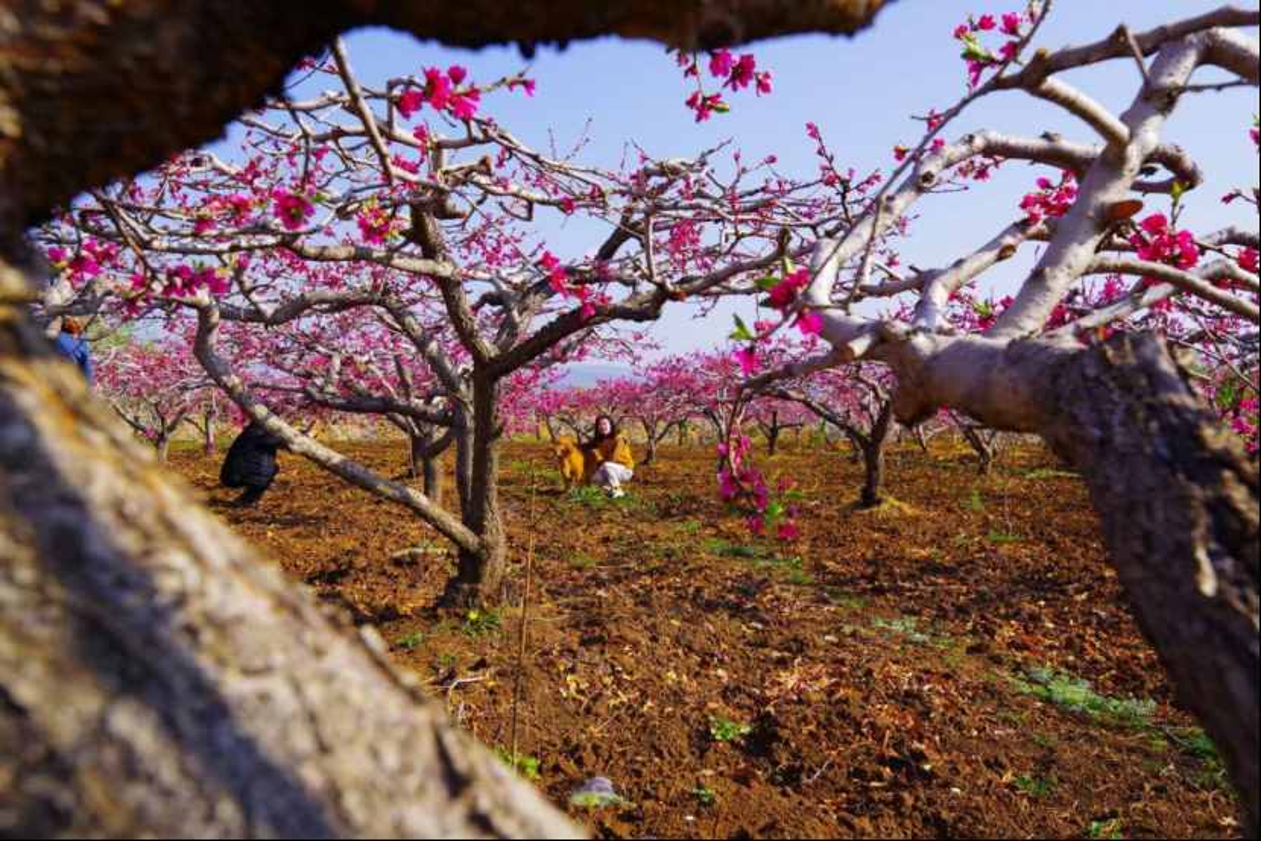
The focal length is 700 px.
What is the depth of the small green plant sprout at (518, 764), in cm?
320.5
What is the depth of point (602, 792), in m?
2.99
